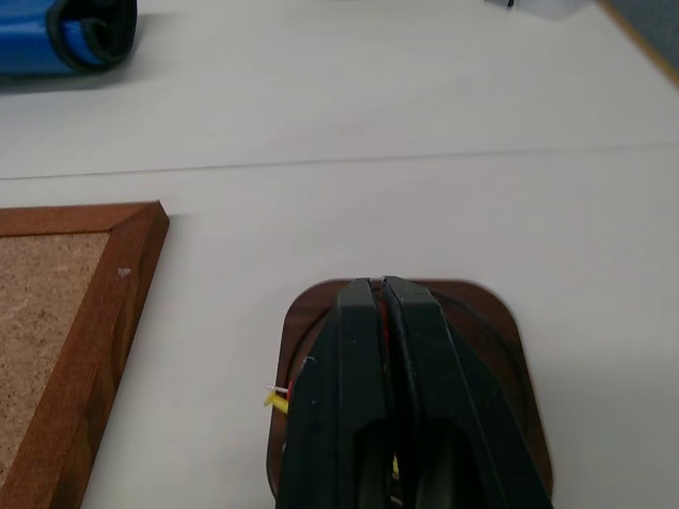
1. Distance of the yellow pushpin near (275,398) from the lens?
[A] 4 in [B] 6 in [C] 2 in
B
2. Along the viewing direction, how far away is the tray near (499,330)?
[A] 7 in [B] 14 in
A
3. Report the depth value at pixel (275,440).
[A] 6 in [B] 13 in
A
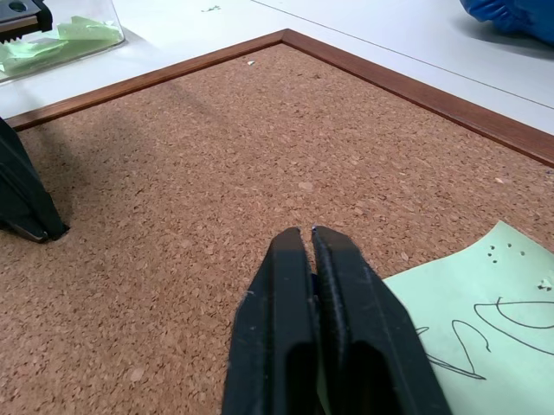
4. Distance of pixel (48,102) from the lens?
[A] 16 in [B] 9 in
B
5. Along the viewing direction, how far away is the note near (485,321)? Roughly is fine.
4 in
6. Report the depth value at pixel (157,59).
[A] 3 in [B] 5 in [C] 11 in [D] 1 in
C
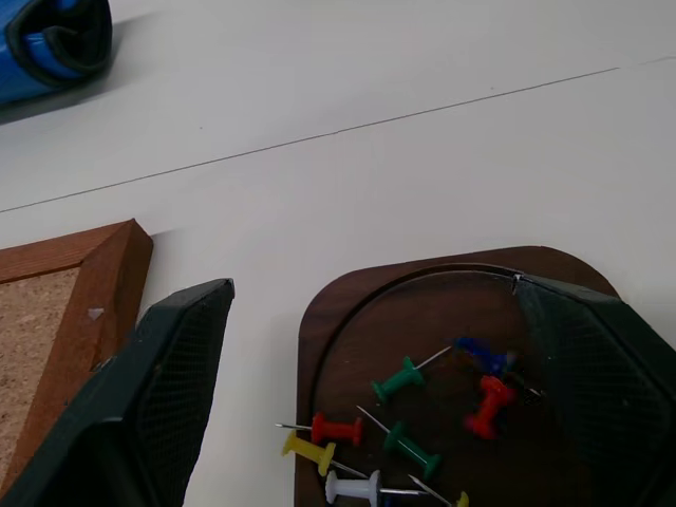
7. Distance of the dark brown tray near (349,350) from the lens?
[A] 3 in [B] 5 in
B
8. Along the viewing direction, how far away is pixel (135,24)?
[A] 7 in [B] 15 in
B
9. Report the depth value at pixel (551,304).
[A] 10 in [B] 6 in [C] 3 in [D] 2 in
C
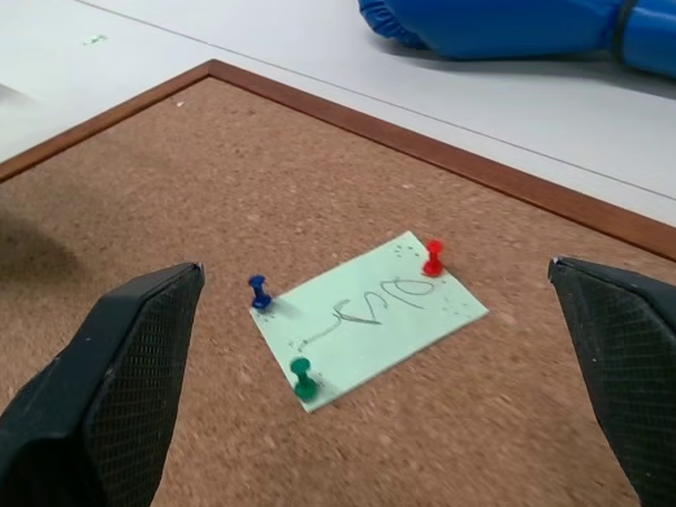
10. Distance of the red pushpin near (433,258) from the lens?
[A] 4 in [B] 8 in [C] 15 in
B
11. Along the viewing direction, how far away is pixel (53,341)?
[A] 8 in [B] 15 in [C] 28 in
A
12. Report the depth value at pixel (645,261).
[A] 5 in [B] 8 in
B
